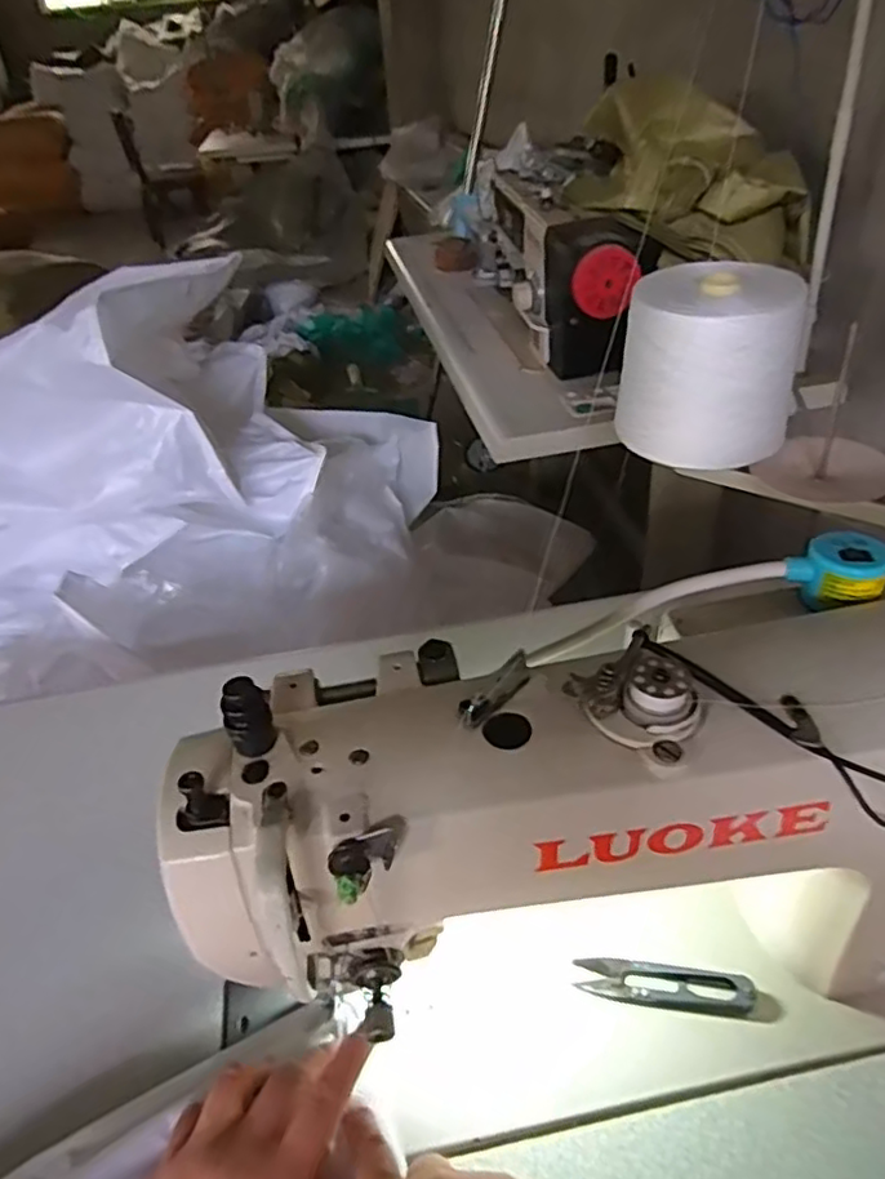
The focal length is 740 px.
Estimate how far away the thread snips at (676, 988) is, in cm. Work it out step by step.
Edge pixels: (575, 966), (756, 989)
Actual size ≈ 10.7 cm
Size in pixels = √((756 - 575)² + (989 - 966)²) = 182 px
Depth = focal length · actual size / size in pixels = 740 · 10.7 / 182 = 43.5 cm
